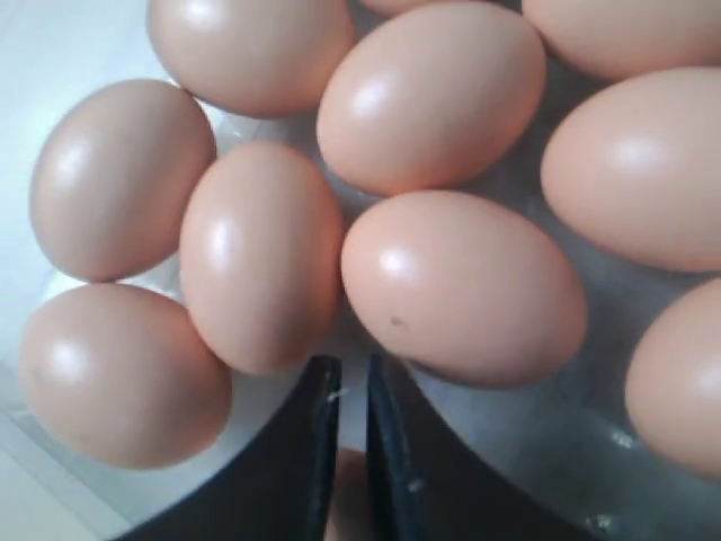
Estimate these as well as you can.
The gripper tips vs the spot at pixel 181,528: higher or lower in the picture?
higher

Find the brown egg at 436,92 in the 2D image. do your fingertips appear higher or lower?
lower

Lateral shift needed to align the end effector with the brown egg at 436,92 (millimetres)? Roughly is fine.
right 17 millimetres

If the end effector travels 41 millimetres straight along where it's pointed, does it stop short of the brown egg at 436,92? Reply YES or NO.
NO

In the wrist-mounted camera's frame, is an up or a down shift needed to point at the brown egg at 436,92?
up

